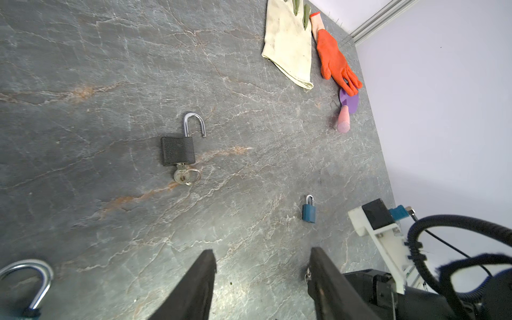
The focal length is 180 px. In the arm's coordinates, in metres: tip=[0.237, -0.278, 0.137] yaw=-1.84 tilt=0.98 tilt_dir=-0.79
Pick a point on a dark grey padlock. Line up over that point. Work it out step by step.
Dark grey padlock: at (176, 147)
Where the gripper would land: (185, 243)
Offset right in the picture ≈ -0.025 m
Offset up in the picture ≈ 0.091 m
Picture right, in the arm's axes = (cos(yaw), sin(yaw)) = (cos(-1.84), sin(-1.84)) = (-0.266, -0.964)
Picture up, in the arm's axes = (-sin(yaw), cos(yaw)) = (0.964, -0.266)
Move = offset right × picture right + offset up × picture up = -0.025 × (-0.266, -0.964) + 0.091 × (0.964, -0.266) = (0.094, 0.000) m
Goal = tip + move = (0.237, -0.278) + (0.094, 0.000) = (0.331, -0.278) m
Distance to move = √(0.094² + 0.000²) = 0.094 m
Lined up before moving (within 0.02 m)? 0.094 ≥ 0.02, so no
